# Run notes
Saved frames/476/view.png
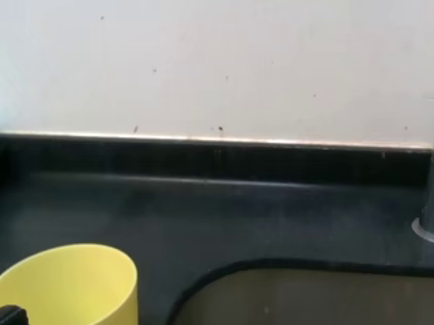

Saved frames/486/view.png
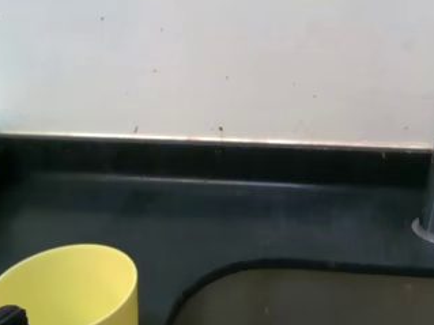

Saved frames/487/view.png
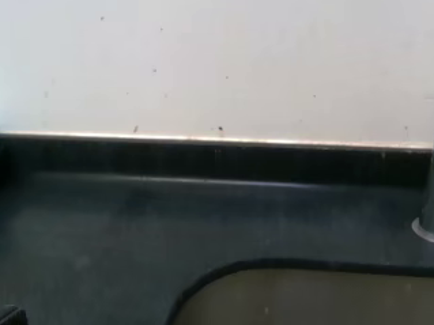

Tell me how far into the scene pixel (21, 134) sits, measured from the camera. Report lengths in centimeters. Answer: 54.3 centimeters
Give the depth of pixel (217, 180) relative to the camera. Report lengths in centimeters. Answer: 51.1 centimeters
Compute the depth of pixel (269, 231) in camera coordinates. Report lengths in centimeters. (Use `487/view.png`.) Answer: 41.5 centimeters
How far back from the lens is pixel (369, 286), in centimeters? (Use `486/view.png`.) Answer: 35.5 centimeters
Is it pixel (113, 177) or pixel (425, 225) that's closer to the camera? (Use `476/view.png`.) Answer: pixel (425, 225)
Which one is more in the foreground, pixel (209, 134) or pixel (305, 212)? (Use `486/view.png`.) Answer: pixel (305, 212)
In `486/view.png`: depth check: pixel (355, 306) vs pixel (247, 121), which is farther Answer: pixel (247, 121)
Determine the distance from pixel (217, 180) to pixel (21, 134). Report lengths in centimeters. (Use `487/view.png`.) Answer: 23.9 centimeters
